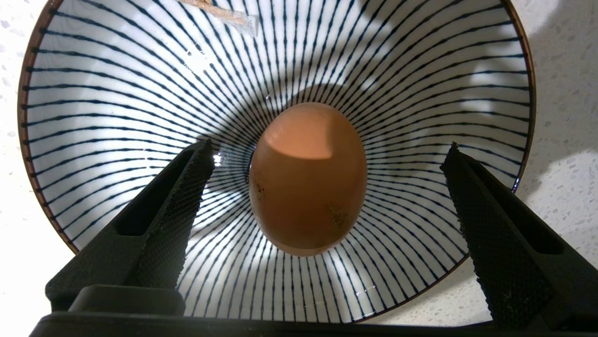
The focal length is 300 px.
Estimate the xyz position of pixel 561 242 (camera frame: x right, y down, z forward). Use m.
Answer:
(0.070, 0.019, 0.079)

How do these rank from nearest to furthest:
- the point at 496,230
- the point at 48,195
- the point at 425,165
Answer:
the point at 496,230
the point at 48,195
the point at 425,165

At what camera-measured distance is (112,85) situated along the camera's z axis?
0.109 m

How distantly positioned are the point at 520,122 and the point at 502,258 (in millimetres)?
73

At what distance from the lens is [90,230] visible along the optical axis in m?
0.124

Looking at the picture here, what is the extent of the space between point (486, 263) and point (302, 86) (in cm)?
9.3

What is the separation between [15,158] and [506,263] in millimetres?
191

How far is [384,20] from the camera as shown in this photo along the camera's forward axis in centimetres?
11.2

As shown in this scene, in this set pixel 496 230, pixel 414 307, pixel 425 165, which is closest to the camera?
pixel 496 230

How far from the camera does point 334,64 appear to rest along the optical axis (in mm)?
122

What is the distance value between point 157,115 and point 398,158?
11.1 cm

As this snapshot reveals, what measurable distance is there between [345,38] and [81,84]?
9.8 cm

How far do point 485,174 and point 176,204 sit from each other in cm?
10.4

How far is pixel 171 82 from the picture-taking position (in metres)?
0.116

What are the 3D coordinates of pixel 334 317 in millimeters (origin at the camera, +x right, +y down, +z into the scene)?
(19, 80, 163)

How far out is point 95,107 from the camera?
0.111 metres

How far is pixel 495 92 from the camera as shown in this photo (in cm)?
12.5

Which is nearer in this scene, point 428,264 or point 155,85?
point 155,85

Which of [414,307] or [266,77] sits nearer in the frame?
[266,77]

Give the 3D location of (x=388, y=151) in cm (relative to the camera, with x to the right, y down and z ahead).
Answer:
(4.3, -0.9, 14.5)

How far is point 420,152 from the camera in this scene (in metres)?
0.144

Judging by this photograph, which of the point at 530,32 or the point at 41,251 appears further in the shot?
the point at 41,251

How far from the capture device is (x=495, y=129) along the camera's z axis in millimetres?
131
